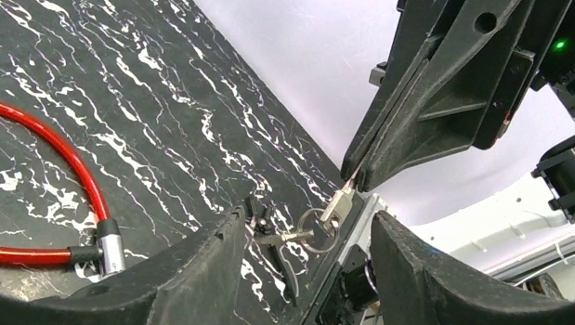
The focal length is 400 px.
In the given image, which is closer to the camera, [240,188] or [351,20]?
[240,188]

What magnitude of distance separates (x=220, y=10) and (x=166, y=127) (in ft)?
1.271

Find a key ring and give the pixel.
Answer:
[320,229]

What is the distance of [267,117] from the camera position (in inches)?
30.92

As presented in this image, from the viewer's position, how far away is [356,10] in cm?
74.7

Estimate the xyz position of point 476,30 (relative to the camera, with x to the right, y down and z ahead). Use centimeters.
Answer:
(7.6, -5.3, 15.7)

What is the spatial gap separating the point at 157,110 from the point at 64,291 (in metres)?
0.290

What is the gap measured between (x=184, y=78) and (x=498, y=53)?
0.583 metres

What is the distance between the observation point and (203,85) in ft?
2.323

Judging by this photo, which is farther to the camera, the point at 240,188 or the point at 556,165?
the point at 240,188

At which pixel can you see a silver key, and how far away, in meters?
[340,203], 0.157 meters

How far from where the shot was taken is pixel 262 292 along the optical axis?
1.763 ft

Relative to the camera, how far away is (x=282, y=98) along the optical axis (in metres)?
0.868

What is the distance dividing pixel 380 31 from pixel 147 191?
1.654 ft

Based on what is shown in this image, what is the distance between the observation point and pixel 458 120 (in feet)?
0.633

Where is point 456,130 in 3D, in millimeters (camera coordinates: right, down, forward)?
(84, -16, 194)

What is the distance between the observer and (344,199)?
15.7 centimetres

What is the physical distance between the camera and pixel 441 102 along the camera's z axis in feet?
0.576

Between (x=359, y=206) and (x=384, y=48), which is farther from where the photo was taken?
(x=359, y=206)
